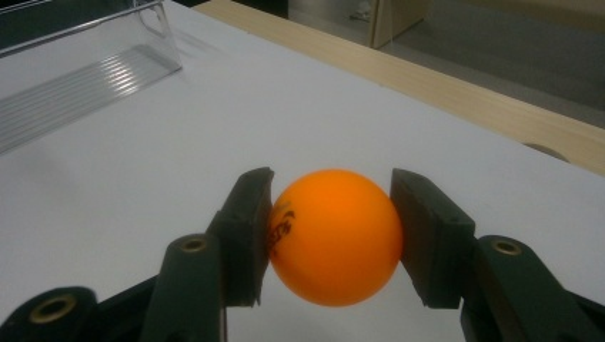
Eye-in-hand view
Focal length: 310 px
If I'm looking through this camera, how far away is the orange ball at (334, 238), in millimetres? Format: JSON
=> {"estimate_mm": 74}
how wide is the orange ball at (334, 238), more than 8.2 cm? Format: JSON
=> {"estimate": false}
